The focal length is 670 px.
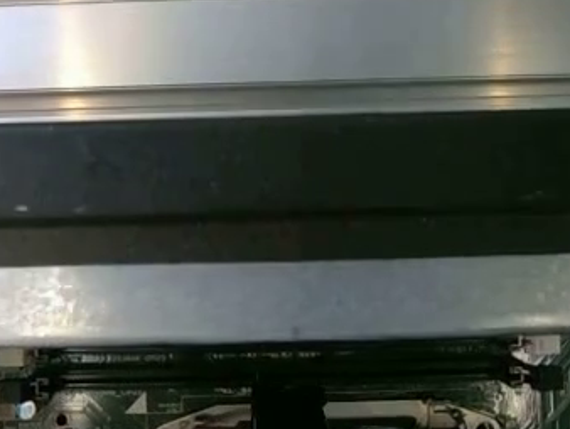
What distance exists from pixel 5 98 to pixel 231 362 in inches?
4.73

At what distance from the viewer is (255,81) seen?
0.234 m

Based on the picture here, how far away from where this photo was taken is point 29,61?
8.99 inches

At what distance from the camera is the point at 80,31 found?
0.230 meters

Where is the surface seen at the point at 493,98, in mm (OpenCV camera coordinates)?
(73, -41, 236)

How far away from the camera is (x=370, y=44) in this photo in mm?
236

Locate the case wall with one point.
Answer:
[250,186]

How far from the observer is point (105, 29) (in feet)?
0.756

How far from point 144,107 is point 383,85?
8.5 centimetres

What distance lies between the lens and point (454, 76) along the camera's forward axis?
9.30 inches

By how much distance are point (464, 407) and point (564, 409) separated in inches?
1.18

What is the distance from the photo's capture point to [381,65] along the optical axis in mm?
236

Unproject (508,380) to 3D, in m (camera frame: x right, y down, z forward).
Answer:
(0.066, 0.049, 0.206)

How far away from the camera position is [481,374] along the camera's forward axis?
8.12 inches
